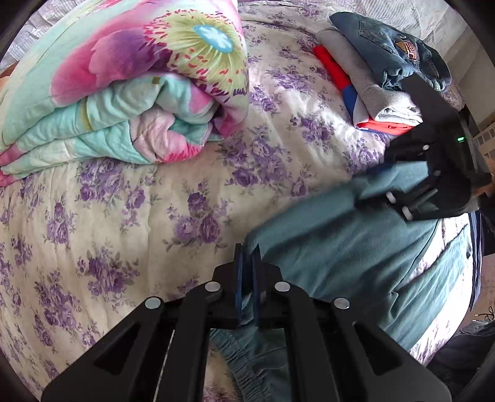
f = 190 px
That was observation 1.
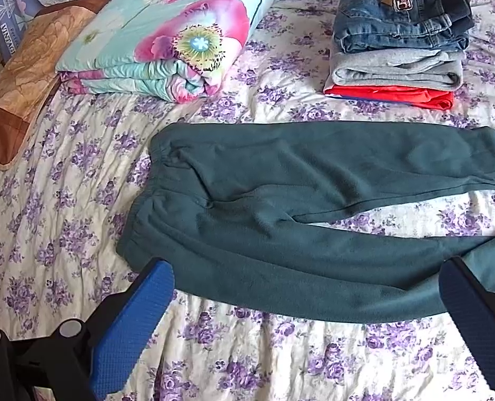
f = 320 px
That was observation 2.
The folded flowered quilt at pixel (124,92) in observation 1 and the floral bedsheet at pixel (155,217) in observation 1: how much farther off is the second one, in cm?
Estimated 6 centimeters.

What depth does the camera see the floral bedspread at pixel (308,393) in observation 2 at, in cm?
It's about 31 centimeters away.

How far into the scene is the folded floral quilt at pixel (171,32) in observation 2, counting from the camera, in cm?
It's roughly 52 centimeters from the lens.

